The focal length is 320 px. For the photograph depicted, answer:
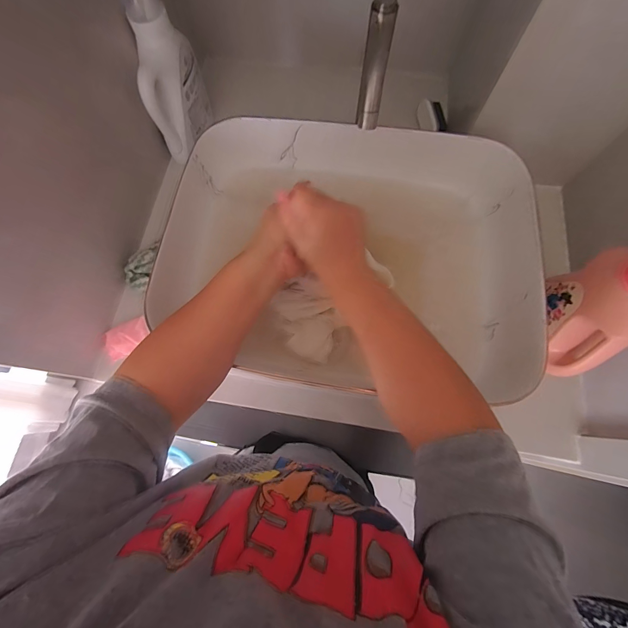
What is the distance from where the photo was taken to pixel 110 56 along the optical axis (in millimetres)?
483

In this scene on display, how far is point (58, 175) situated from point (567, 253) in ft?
2.937

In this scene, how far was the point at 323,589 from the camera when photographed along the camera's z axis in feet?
0.740

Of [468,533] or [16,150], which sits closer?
[468,533]

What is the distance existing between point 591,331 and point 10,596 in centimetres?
58.0

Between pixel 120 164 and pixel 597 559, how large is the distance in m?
1.693

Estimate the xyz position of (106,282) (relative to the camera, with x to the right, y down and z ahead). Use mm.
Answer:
(-468, -71, 711)

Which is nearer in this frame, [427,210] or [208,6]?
[427,210]

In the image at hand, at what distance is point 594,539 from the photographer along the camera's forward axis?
3.531 feet

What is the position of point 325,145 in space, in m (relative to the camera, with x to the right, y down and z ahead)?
(0.018, -0.278, 0.531)

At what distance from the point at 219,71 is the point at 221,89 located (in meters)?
0.033

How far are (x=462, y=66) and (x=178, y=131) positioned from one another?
54.2 centimetres

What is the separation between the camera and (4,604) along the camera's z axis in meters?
0.164

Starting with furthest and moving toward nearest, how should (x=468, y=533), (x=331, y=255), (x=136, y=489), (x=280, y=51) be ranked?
1. (x=280, y=51)
2. (x=331, y=255)
3. (x=136, y=489)
4. (x=468, y=533)

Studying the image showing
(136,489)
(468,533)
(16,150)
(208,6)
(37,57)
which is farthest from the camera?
(208,6)

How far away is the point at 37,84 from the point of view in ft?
1.411

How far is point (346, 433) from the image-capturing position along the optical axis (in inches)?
27.55

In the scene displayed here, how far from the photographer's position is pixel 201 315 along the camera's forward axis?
1.083 ft

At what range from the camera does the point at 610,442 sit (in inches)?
17.86

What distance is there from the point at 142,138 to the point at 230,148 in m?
0.208

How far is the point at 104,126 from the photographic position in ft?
1.766

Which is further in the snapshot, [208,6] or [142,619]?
[208,6]

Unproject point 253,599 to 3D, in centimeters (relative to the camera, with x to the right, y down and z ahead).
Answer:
(-3.7, 16.8, 19.4)
